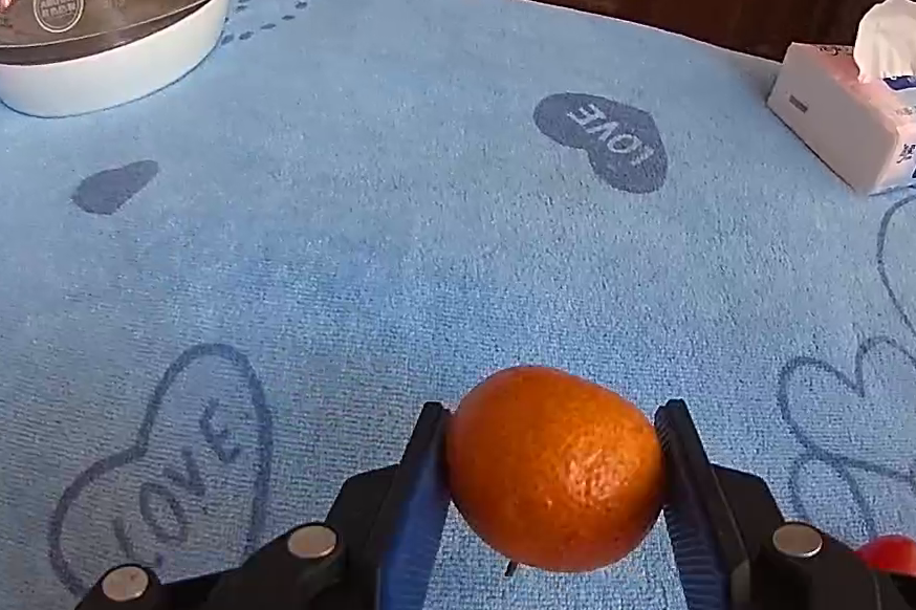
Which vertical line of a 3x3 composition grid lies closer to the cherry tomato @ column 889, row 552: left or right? Right
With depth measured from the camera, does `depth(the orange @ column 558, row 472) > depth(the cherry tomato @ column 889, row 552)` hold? No
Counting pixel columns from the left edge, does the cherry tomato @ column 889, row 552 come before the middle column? No
